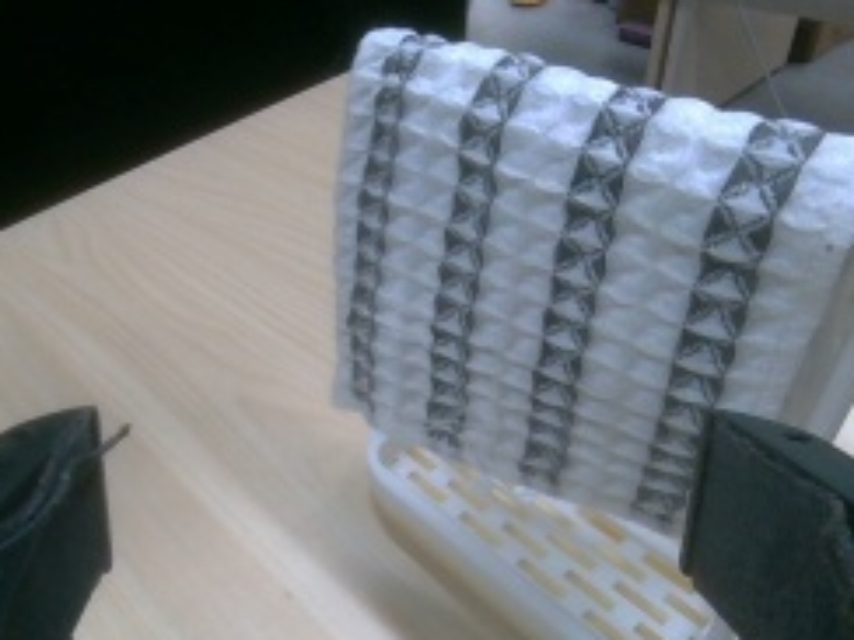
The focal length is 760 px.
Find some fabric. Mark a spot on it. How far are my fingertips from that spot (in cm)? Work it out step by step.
Where the fingertips would meet: pixel (384, 439), depth: about 11.2 cm
Fabric: pixel (596, 229), depth: about 18.3 cm
Ahead = object depth - fingertip depth = 18.3 - 11.2 = 7.1 cm
Right of the fingertips: about 5.7 cm
Down from the fingertips: about -4.6 cm
Total distance = sqrt(ahead^2 + right^2 + down^2) = sqrt(7.1^2 + 5.7^2 + (-4.6)^2) = 10.2 cm
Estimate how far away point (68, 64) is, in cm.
119.3
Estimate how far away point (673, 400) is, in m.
0.193
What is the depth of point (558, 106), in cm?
18.1
